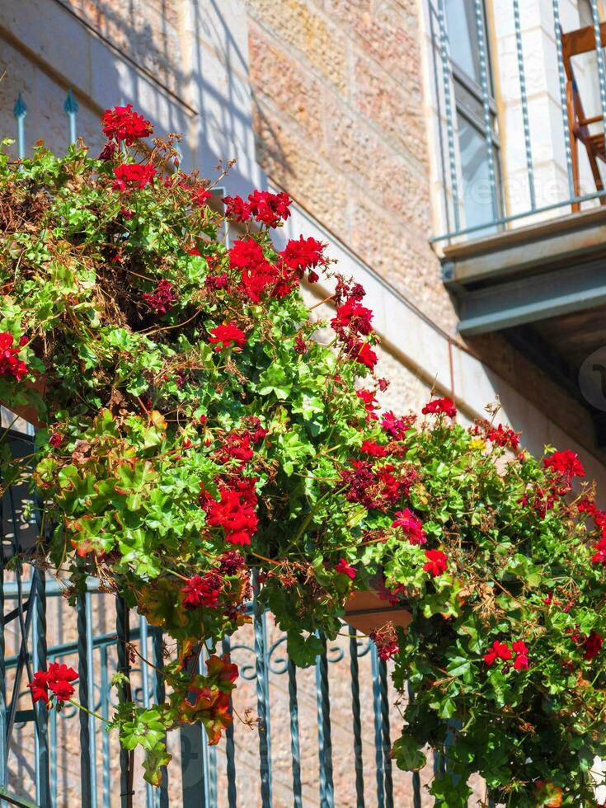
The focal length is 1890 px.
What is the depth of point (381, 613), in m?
4.49
